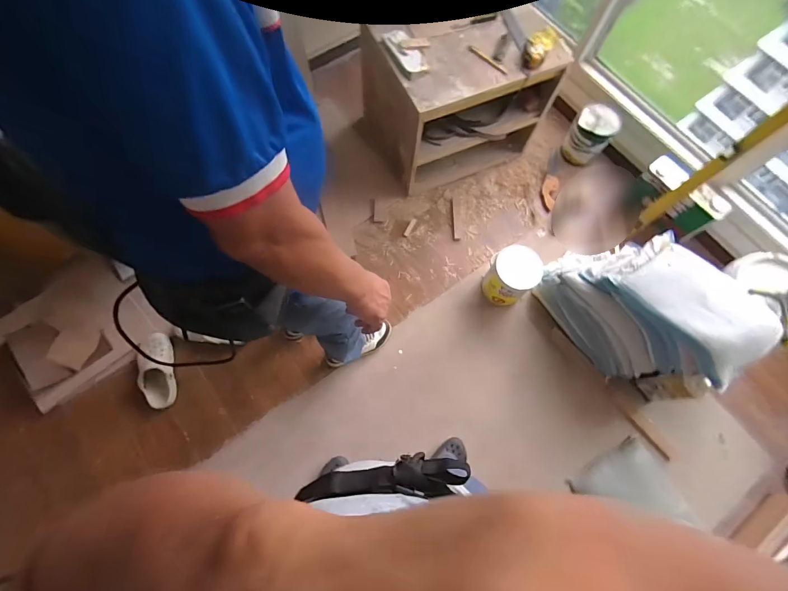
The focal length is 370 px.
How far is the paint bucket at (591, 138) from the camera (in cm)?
161.6
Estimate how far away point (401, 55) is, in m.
1.231
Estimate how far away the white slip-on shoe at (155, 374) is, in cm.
130.8
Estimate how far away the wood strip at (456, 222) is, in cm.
159.5
